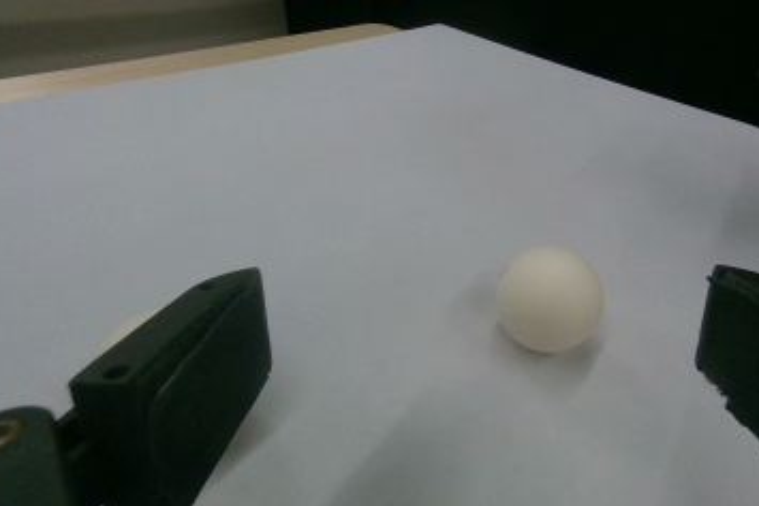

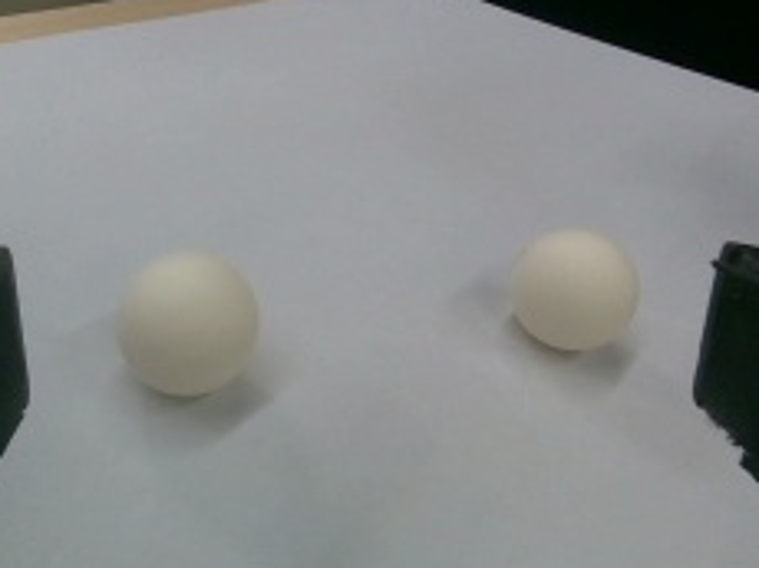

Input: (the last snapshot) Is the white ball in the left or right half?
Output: left
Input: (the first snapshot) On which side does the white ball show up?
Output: right
